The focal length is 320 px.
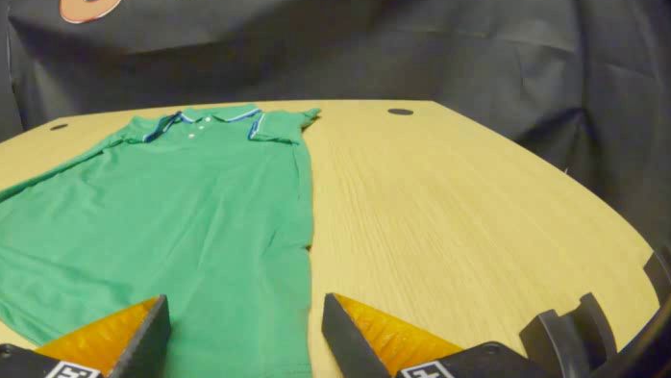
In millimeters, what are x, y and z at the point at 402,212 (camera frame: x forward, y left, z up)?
(283, -63, -24)

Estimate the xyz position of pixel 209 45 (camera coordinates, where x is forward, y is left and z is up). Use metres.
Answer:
(0.665, 0.305, 0.424)

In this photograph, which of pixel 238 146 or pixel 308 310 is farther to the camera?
pixel 238 146

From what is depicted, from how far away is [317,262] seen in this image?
0.220m

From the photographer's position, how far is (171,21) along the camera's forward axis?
61.7 centimetres

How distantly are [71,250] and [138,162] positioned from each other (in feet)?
0.699

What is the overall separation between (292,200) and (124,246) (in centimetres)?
16.5

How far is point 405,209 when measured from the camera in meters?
0.288

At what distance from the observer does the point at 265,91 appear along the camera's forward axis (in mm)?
748

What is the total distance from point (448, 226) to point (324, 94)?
59.7 centimetres

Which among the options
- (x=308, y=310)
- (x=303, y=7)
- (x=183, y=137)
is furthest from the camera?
(x=303, y=7)

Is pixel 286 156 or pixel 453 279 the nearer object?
pixel 453 279

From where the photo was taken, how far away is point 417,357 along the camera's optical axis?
0.317 ft

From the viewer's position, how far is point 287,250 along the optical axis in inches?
8.99

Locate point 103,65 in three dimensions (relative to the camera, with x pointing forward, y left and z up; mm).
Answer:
(643, 658, 419)

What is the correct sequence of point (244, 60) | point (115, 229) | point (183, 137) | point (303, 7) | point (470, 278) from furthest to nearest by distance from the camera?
point (244, 60)
point (303, 7)
point (183, 137)
point (115, 229)
point (470, 278)

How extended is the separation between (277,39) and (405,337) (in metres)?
0.759

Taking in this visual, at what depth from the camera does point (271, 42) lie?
675 mm

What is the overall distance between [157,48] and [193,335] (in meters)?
0.828

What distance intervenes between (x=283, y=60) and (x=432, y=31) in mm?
396

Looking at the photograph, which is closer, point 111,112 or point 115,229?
point 115,229

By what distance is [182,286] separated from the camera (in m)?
0.185

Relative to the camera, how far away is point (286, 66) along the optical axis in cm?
71.4
